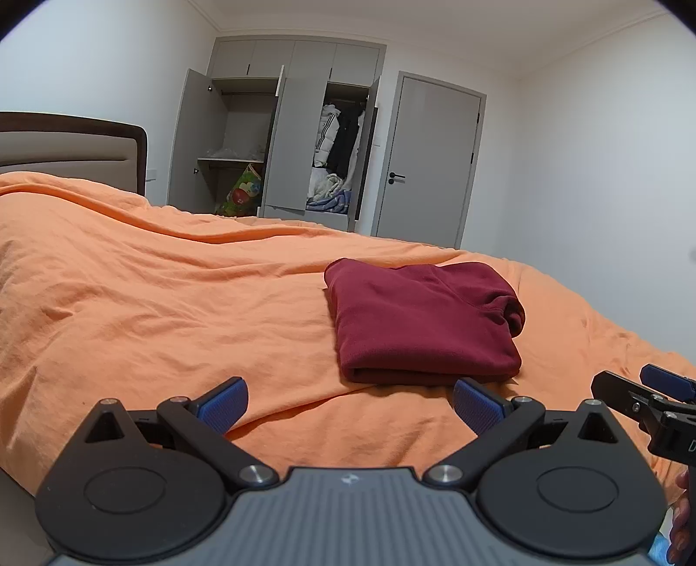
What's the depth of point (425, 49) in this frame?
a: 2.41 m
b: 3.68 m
a
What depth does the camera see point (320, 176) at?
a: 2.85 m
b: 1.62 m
a
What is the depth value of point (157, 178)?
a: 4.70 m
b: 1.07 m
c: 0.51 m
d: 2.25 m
d
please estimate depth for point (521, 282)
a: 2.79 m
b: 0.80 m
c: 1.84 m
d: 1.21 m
b
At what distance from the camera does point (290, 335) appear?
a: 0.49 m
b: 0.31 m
b
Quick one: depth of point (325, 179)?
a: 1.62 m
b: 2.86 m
b
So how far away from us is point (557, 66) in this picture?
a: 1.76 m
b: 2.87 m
a
